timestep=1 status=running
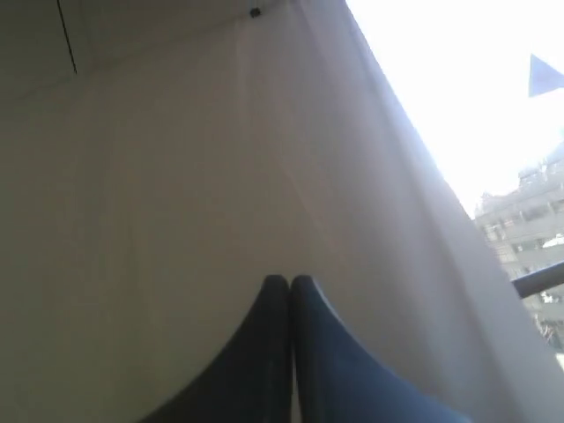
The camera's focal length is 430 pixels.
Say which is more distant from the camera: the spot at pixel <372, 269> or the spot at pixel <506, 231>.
the spot at pixel <506, 231>
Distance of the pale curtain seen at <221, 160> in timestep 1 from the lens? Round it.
87 cm
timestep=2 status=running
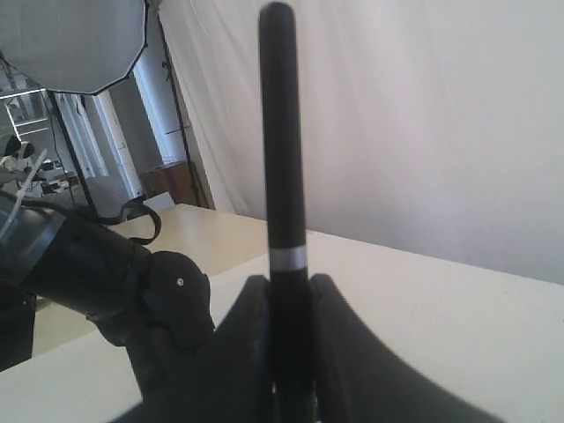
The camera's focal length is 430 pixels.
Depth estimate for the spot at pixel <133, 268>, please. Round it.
30 cm
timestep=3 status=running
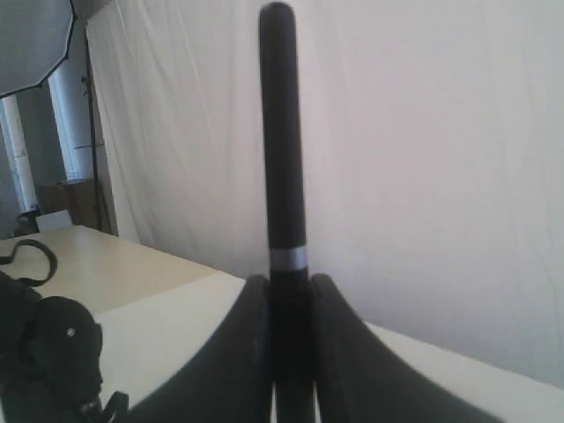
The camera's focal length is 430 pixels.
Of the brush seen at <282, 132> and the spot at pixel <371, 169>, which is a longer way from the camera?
the spot at pixel <371, 169>
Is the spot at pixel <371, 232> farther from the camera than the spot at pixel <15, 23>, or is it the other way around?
the spot at pixel <15, 23>
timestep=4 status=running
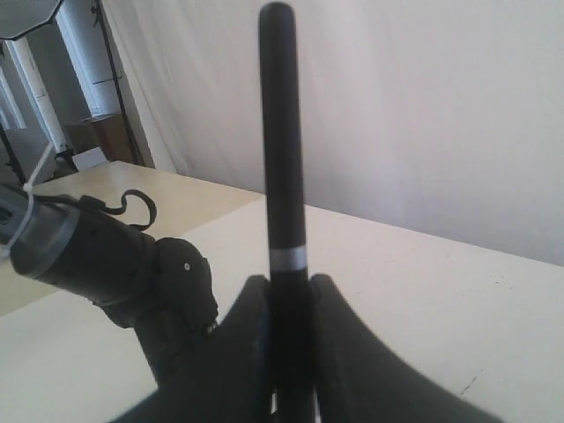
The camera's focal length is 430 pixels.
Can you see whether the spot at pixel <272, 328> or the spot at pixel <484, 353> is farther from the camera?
the spot at pixel <484, 353>
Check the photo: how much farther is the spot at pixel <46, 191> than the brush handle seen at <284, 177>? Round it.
196 cm
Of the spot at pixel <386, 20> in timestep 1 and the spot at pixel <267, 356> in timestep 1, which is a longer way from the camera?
the spot at pixel <386, 20> in timestep 1
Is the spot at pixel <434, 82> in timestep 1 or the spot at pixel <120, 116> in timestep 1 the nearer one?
the spot at pixel <120, 116> in timestep 1
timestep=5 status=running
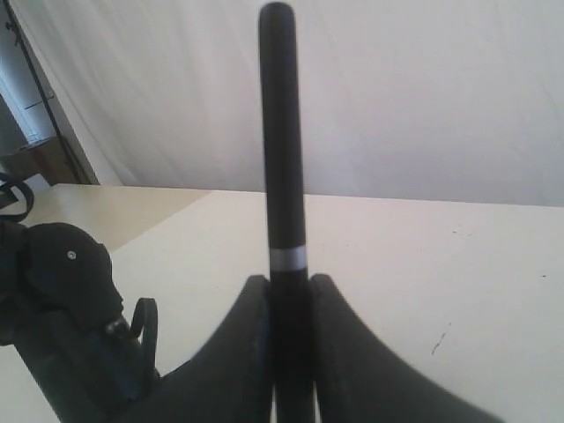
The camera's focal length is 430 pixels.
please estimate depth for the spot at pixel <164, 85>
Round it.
128 cm
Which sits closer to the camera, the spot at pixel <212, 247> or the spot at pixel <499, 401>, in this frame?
the spot at pixel <499, 401>
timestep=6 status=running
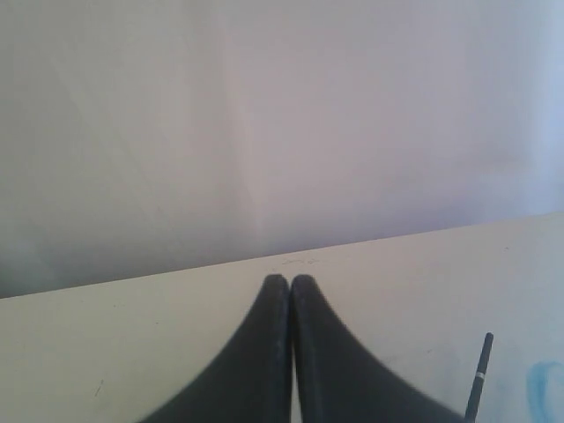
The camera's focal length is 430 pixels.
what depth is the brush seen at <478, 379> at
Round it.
48 cm
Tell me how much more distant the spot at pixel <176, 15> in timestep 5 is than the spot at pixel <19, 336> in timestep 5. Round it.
82 cm
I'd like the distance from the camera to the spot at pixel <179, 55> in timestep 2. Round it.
207 cm
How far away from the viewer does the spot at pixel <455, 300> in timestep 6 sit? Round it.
63 cm
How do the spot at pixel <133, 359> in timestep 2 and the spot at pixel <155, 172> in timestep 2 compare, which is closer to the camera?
the spot at pixel <133, 359> in timestep 2
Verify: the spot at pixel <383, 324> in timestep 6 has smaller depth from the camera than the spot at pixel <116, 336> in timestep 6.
yes
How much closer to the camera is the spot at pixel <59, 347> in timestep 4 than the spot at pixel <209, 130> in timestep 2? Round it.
133 cm
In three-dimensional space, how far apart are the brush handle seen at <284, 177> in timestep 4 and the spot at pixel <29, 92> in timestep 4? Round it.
435 cm
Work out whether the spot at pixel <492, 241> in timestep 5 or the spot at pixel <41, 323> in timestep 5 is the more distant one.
the spot at pixel <492, 241> in timestep 5
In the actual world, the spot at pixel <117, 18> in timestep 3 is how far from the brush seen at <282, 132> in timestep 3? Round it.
190 cm
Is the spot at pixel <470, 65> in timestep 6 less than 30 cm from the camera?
no
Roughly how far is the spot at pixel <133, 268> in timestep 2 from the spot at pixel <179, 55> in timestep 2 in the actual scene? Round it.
194 cm
